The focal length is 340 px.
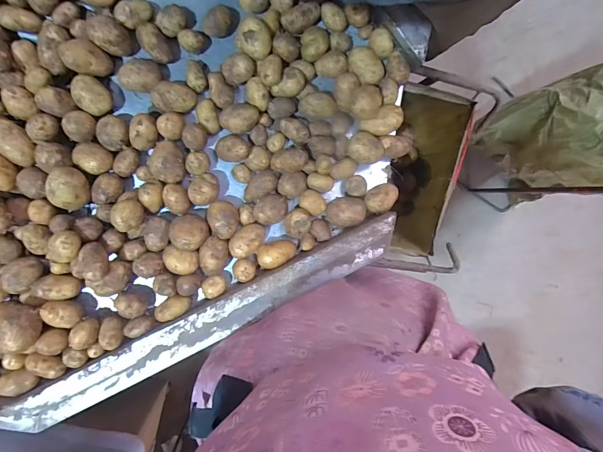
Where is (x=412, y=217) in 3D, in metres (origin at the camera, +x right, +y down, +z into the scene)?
(0.293, -0.023, 0.900)

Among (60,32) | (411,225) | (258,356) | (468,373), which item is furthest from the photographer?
(411,225)

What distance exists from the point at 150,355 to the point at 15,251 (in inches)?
9.00

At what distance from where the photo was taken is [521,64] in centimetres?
122.6

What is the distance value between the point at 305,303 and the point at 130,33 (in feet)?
1.399

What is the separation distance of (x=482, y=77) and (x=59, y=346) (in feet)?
4.823

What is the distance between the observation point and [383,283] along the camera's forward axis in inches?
18.99

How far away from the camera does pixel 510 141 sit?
104.8cm

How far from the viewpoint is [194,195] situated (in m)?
0.469

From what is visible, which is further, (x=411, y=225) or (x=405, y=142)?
(x=411, y=225)

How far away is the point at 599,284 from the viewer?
4.524 ft

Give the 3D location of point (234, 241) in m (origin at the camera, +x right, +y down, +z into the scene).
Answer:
(-0.096, 0.023, 0.493)

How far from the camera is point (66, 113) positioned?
44.3cm

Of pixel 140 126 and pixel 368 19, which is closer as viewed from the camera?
pixel 140 126

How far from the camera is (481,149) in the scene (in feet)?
4.102

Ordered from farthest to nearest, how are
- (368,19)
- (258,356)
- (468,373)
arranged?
(368,19) → (258,356) → (468,373)

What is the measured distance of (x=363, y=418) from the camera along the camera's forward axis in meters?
0.182

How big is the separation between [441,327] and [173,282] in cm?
35.5

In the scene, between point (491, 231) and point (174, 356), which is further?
point (491, 231)

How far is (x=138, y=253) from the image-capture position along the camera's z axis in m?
0.477

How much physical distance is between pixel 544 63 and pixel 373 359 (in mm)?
1487

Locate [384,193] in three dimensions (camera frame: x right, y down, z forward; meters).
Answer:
(0.122, -0.049, 0.503)

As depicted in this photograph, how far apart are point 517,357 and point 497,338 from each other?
0.113m
